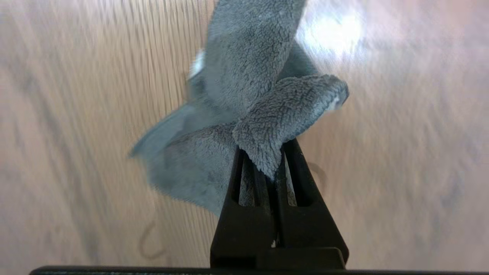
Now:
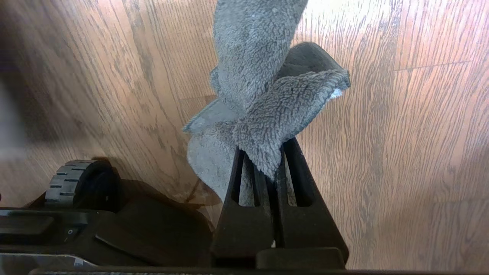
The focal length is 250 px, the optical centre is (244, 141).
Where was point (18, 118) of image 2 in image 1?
out of view
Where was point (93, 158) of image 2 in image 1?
out of view
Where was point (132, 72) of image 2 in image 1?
[69, 251]
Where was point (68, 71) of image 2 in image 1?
out of view
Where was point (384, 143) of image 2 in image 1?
out of view
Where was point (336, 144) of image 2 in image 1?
out of view
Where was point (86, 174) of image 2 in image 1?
out of view
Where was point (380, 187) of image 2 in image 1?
out of view
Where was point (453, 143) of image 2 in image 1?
out of view
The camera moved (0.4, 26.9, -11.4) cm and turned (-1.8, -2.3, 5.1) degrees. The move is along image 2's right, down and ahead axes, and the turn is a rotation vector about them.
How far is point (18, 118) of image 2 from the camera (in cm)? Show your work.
Same point in image 1: out of view, so can't triangulate
Estimated depth ≈ 49.6 cm
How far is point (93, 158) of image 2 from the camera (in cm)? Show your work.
Same point in image 1: out of view, so can't triangulate
Estimated depth ≈ 53.0 cm
